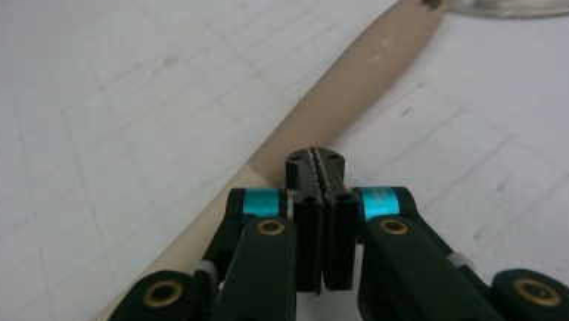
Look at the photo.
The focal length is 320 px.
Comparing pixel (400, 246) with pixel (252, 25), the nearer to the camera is pixel (400, 246).
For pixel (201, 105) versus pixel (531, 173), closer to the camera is pixel (531, 173).
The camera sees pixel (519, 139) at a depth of 11.1 centimetres.
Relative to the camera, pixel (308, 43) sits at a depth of 16.0 centimetres.
